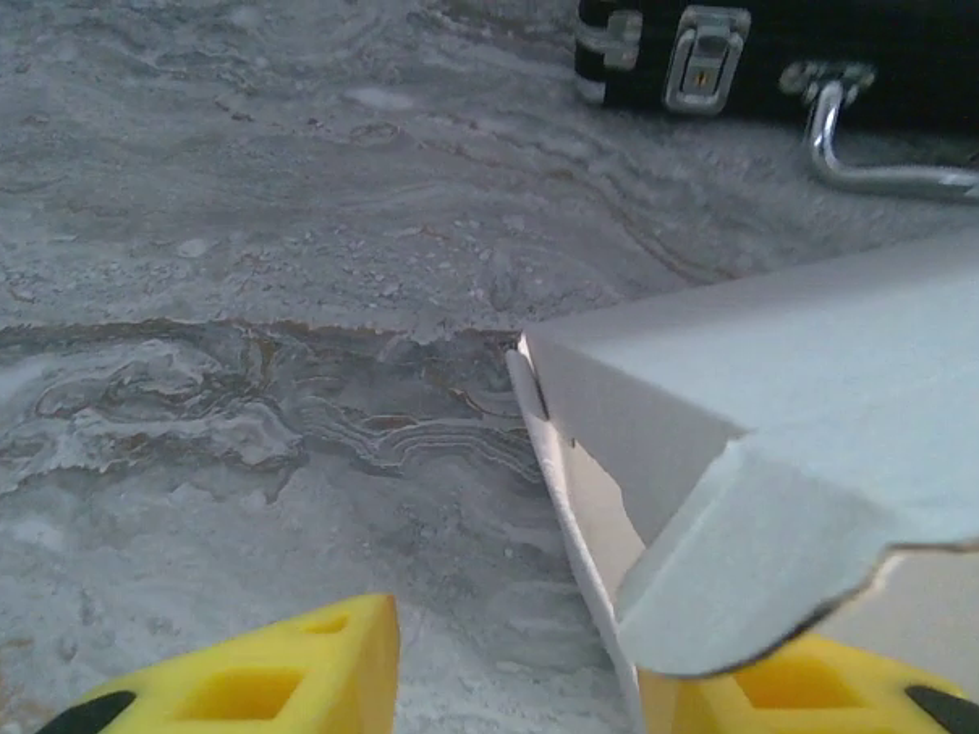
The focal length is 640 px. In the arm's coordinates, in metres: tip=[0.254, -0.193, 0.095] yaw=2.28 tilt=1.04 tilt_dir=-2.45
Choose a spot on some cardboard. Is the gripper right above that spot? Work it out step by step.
Cardboard: pixel (764, 484)
Going straight down, the gripper lands at: (507, 706)
Offset right in the picture ≈ 0.021 m
Offset up in the picture ≈ 0.001 m
Picture right, in the arm's axes = (cos(yaw), sin(yaw)) = (cos(2.28), sin(2.28)) = (-0.651, 0.759)
Picture up, in the arm's axes = (-sin(yaw), cos(yaw)) = (-0.759, -0.651)
Move = offset right × picture right + offset up × picture up = 0.021 × (-0.651, 0.759) + 0.001 × (-0.759, -0.651) = (-0.014, 0.015) m
New position = tip + move = (0.254, -0.193) + (-0.014, 0.015) = (0.240, -0.178) m
Length of the move = √((-0.014)² + 0.015²) = 0.021 m
Lined up (within 0.02 m)? 0.021 ≥ 0.02, so no
